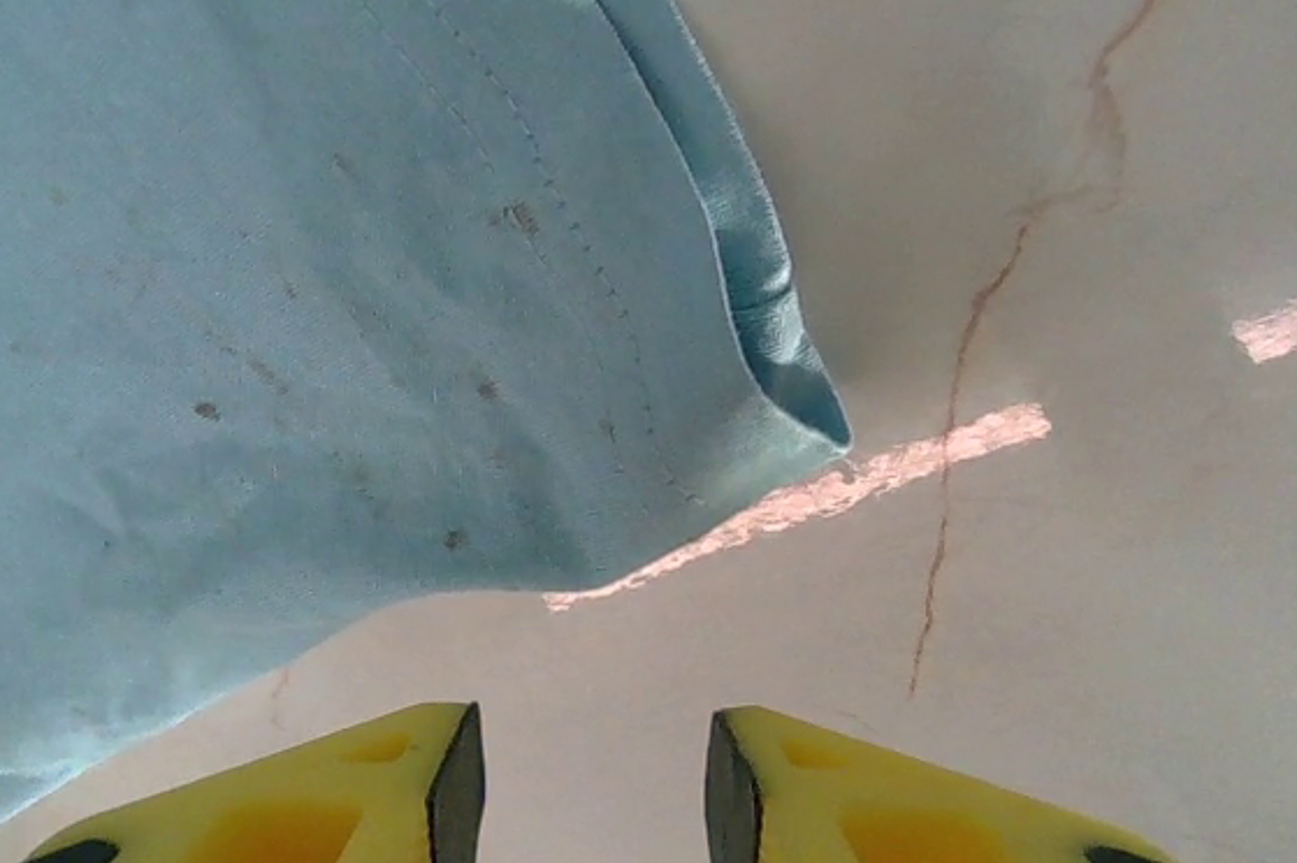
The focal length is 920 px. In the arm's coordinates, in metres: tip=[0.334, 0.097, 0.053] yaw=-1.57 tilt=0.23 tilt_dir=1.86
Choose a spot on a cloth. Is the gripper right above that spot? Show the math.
Cloth: pixel (316, 260)
Going straight down, the gripper lands at: (654, 534)
Offset right in the picture ≈ -0.044 m
Offset up in the picture ≈ 0.036 m
Picture right, in the arm's axes = (cos(yaw), sin(yaw)) = (cos(-1.57), sin(-1.57)) = (0.001, -1.000)
Picture up, in the arm's axes = (-sin(yaw), cos(yaw)) = (1.000, 0.001)
Move = offset right × picture right + offset up × picture up = -0.044 × (0.001, -1.000) + 0.036 × (1.000, 0.001) = (0.036, 0.044) m
Target = tip + move = (0.334, 0.097) + (0.036, 0.044) = (0.370, 0.141) m
Length of the move = √(0.036² + 0.044²) = 0.057 m
Lined up (within 0.02 m)? 0.057 ≥ 0.02, so no
